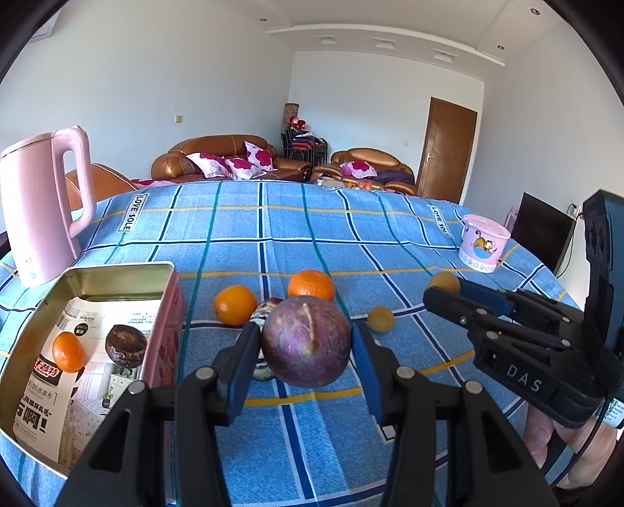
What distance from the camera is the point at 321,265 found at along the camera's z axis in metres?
0.308

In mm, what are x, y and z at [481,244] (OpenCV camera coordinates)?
(312, -40, 336)

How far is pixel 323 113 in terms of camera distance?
368.2 cm

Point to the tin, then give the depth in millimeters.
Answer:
[117, 270], 186 millimeters

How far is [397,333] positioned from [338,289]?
0.282 feet

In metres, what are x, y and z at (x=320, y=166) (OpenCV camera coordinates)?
(0.232, -1.498, 3.338)

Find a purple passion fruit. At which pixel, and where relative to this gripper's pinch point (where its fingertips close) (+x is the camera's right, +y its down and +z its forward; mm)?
[306,341], offset (1, -3, -32)

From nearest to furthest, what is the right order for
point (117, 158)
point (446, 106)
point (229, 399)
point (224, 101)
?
point (229, 399) → point (117, 158) → point (224, 101) → point (446, 106)

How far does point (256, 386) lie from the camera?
15.7 centimetres

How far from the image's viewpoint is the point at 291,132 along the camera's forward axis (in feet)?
11.714

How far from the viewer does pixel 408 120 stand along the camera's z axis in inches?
128.21

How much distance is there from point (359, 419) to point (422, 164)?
4389 millimetres

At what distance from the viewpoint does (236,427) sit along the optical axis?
0.125m

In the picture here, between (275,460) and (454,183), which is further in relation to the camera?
(454,183)

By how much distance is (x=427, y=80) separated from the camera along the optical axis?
108.36 inches

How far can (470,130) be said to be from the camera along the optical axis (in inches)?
114.18

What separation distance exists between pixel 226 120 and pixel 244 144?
1.534ft

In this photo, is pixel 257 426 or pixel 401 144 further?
pixel 401 144

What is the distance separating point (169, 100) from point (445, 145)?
4.182 meters
